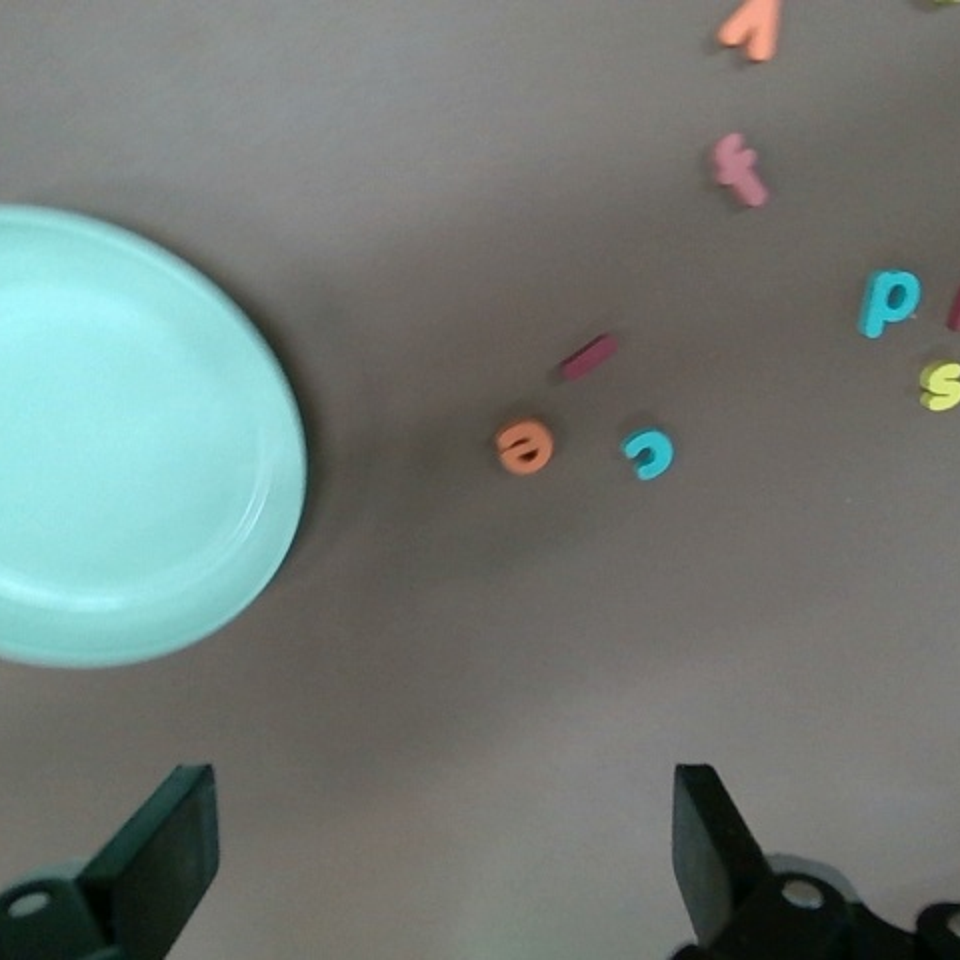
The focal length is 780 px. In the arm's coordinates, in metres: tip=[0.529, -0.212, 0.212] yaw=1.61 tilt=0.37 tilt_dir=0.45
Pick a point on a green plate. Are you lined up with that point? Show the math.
Green plate: pixel (79, 461)
Where the gripper would land: (399, 432)
Offset right in the image ≈ -0.140 m
Offset up in the image ≈ 0.000 m
Image right, in the arm's axes = (cos(yaw), sin(yaw)) = (cos(1.61), sin(1.61)) = (-0.039, 0.999)
Image up, in the arm's axes = (-sin(yaw), cos(yaw)) = (-0.999, -0.039)
Move = offset right × image right + offset up × image up = -0.140 × (-0.039, 0.999) + 0.000 × (-0.999, -0.039) = (0.005, -0.140) m
Goal = tip + move = (0.529, -0.212) + (0.005, -0.140) = (0.534, -0.352) m
Length of the move = √(0.005² + (-0.140)²) = 0.140 m
Lined up (within 0.02 m)? 0.140 ≥ 0.02, so no
